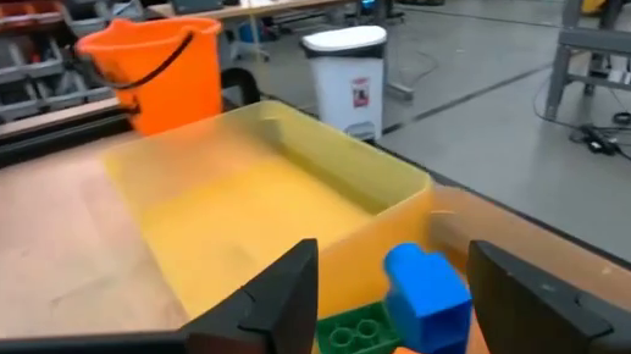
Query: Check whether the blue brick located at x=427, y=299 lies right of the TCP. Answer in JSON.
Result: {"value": true}
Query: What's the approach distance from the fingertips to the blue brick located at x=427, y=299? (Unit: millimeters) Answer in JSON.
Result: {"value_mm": 74}
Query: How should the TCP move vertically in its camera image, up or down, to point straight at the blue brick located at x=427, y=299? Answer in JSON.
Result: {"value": "down"}
